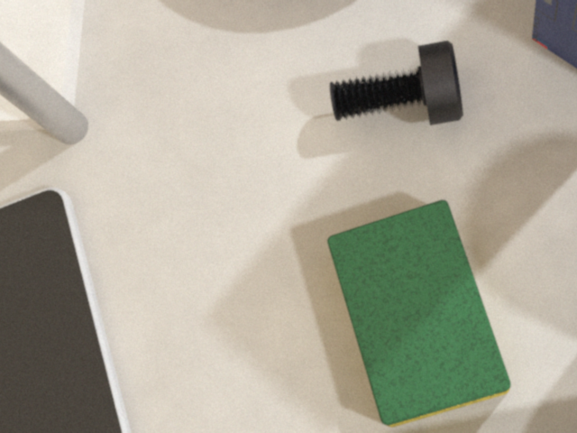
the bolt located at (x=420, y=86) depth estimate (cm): 43.1
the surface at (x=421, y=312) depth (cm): 40.7
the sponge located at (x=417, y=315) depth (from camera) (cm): 40.7
